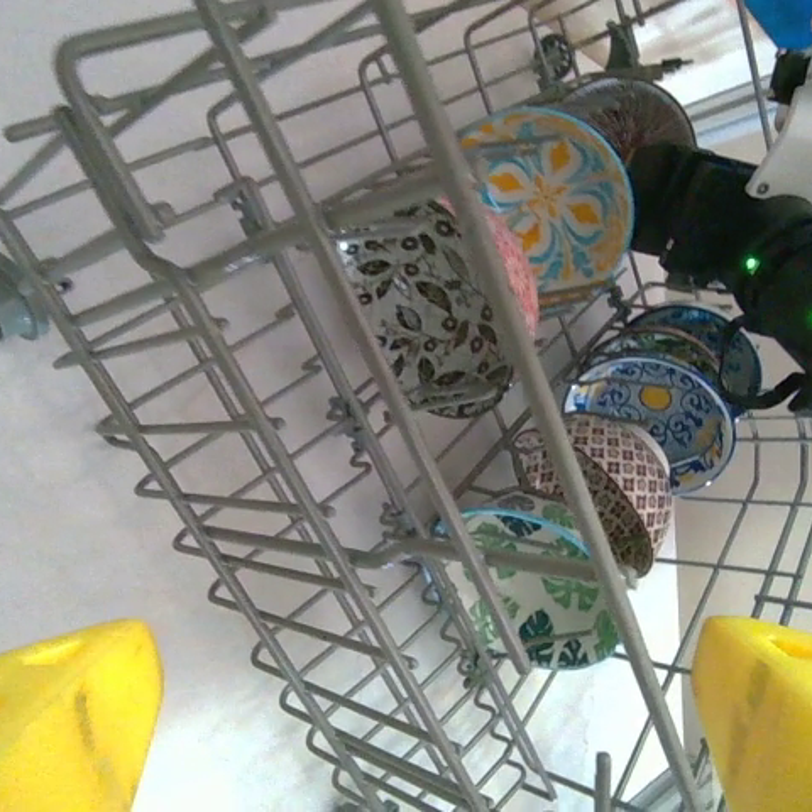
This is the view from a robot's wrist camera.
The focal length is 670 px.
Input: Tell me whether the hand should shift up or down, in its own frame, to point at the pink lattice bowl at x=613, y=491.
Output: Move down.
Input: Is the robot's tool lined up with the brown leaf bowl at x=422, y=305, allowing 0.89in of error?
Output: No
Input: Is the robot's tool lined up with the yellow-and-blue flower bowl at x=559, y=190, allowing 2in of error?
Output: No
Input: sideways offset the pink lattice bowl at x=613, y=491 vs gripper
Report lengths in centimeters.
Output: 11.0cm to the right, roughly.
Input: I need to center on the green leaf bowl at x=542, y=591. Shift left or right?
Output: My answer: right.
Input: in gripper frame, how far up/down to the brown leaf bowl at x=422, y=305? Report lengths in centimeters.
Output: The gripper should go 3.6cm down.
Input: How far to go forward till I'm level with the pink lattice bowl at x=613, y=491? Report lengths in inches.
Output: 10.0in from the fingertips.
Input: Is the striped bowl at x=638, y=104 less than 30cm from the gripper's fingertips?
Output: No
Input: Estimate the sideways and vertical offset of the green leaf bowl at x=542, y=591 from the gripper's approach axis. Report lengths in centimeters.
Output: It's 7.8cm to the right and 22.1cm down.
